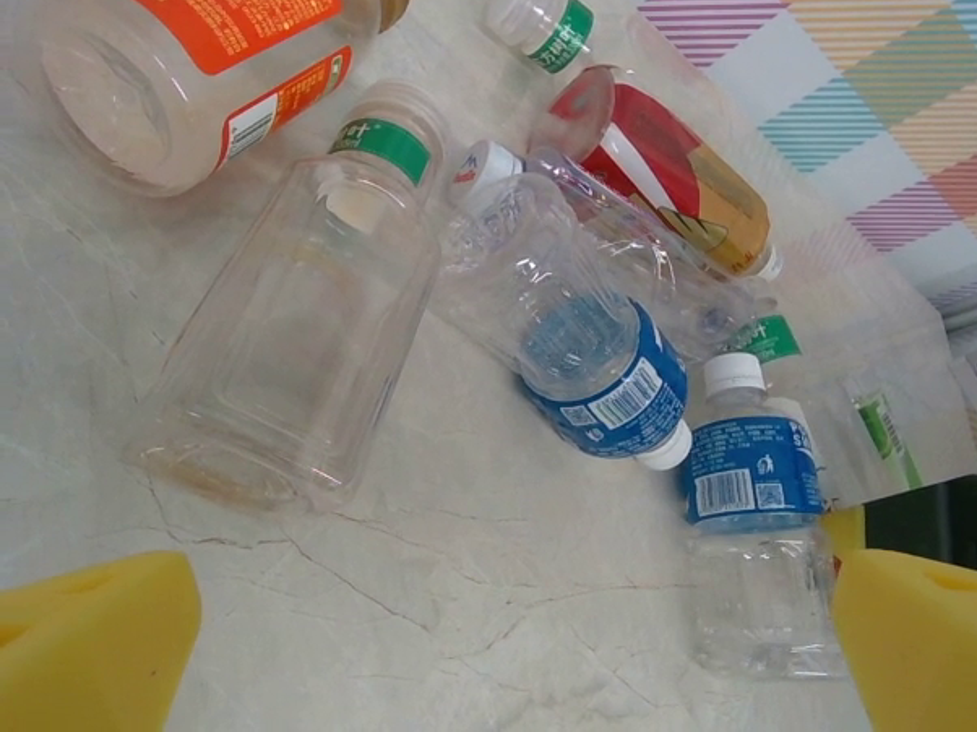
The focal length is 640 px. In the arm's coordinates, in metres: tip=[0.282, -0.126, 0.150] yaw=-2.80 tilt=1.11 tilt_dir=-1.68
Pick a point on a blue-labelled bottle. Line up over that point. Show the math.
Blue-labelled bottle: pixel (525, 286)
Spot straight below the gripper: (209, 632)
Error right in the picture ~ 0.066 m
Error up in the picture ~ 0.114 m
Picture right, in the arm's axes = (cos(yaw), sin(yaw)) = (cos(-2.80), sin(-2.80)) = (-0.942, -0.335)
Picture up, in the arm's axes = (-sin(yaw), cos(yaw)) = (0.335, -0.942)
Move = error right * picture right + error up * picture up = 0.066 * (-0.942, -0.335) + 0.114 * (0.335, -0.942) = (-0.024, -0.129) m
New position = tip + move = (0.282, -0.126) + (-0.024, -0.129) = (0.258, -0.255) m
Length of the move = sqrt((-0.024)**2 + (-0.129)**2) = 0.131 m
Lined up already (within 0.02 m)? 0.131 >= 0.02, so no
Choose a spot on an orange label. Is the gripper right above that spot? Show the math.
Orange label: pixel (229, 5)
Spot straight below the gripper: (209, 632)
Error right in the picture ~ -0.051 m, ignoring height (the point only appears right of the landing spot because of the viewpoint)
Error up in the picture ~ 0.158 m
Picture right, in the arm's axes = (cos(yaw), sin(yaw)) = (cos(-2.80), sin(-2.80)) = (-0.942, -0.335)
Picture up, in the arm's axes = (-sin(yaw), cos(yaw)) = (0.335, -0.942)
Move = error right * picture right + error up * picture up = -0.051 * (-0.942, -0.335) + 0.158 * (0.335, -0.942) = (0.101, -0.132) m
New position = tip + move = (0.282, -0.126) + (0.101, -0.132) = (0.383, -0.258) m
Length of the move = sqrt(0.101**2 + (-0.132)**2) = 0.166 m
Lined up (within 0.02 m)? 0.166 >= 0.02, so no
